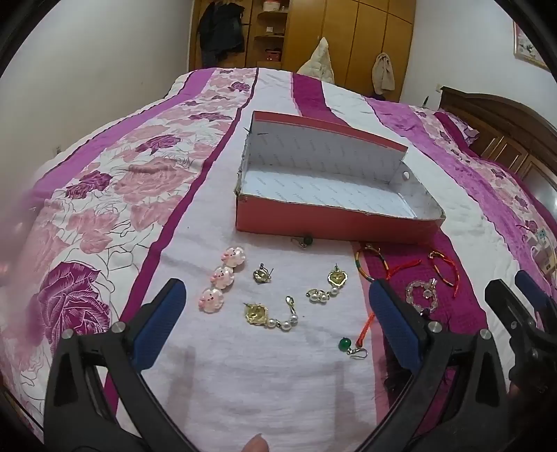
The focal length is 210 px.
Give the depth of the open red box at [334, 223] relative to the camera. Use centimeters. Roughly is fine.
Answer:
Roughly 21 cm.
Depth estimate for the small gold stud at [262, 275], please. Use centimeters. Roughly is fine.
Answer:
Estimated at 18 cm.
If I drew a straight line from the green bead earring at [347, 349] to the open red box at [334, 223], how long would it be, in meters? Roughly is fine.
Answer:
I get 0.12 m.
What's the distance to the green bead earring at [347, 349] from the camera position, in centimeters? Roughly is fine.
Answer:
I'd estimate 14 cm.
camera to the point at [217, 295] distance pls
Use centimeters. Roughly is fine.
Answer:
Roughly 16 cm.
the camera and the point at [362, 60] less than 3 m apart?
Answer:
yes
